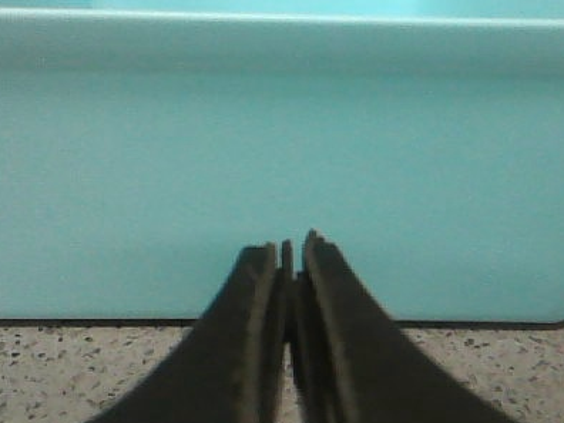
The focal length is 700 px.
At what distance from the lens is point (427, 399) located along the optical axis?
7.4 cm

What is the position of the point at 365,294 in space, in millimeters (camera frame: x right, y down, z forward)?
(12, 12, 102)

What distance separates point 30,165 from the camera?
185mm

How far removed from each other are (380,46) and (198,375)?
109 millimetres

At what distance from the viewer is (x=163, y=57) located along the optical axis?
6.57 inches

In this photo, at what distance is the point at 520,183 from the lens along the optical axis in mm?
190

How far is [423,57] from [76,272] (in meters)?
0.116

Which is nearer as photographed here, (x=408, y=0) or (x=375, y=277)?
(x=375, y=277)

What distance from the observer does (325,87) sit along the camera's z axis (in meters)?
0.172

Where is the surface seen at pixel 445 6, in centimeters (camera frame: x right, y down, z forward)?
(9.4, -11.7, 39.0)

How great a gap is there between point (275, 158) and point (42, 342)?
92 mm

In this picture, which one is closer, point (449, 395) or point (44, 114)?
point (449, 395)

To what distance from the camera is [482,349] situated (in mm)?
217

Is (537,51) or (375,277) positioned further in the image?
(375,277)

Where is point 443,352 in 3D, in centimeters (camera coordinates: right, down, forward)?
(4.8, 4.2, 21.5)

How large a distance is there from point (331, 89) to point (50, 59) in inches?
2.71

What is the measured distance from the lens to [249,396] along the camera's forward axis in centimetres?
7.5

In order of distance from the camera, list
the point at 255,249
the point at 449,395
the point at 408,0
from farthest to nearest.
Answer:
the point at 408,0
the point at 255,249
the point at 449,395

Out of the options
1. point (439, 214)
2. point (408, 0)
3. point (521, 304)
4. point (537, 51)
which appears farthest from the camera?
point (408, 0)

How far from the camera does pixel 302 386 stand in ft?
0.363

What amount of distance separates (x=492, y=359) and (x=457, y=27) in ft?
0.337

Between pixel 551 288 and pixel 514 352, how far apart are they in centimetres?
2.2

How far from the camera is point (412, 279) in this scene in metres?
0.211
